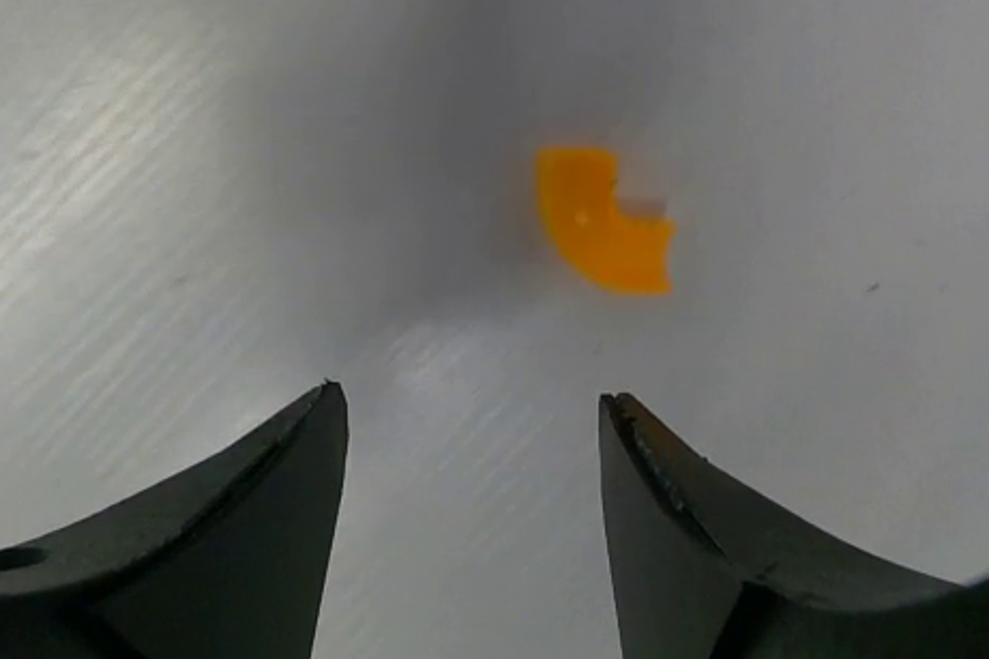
Q1. does the gripper need to shift right to line up with the small orange curved lego
Answer in JSON.
A1. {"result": true}

Q2. What's the camera depth reading for the small orange curved lego? I need it in inches. Answer in JSON.
A2. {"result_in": 7.6}

